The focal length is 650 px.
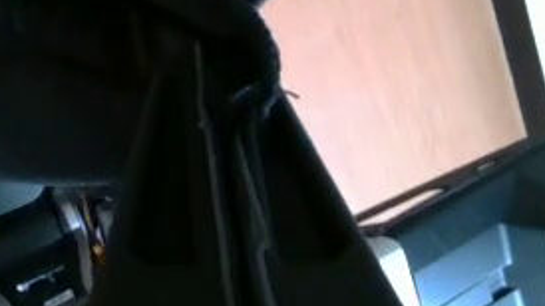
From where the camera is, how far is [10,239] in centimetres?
96.2

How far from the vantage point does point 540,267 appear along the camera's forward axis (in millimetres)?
501

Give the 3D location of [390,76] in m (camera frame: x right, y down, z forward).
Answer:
(0.267, -0.183, 1.581)

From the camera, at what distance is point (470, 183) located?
477mm

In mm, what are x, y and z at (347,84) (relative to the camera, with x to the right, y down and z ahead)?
(161, -159, 1521)

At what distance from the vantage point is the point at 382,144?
159.6cm

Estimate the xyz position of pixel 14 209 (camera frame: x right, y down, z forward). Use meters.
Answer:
(-0.396, 0.088, 0.962)

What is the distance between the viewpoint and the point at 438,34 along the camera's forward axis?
1634mm

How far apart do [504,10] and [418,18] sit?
0.740 ft

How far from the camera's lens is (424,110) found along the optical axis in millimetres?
1645

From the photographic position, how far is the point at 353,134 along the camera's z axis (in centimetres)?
154.7

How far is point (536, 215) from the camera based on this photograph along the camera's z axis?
49.3cm

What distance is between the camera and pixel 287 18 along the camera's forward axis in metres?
1.411
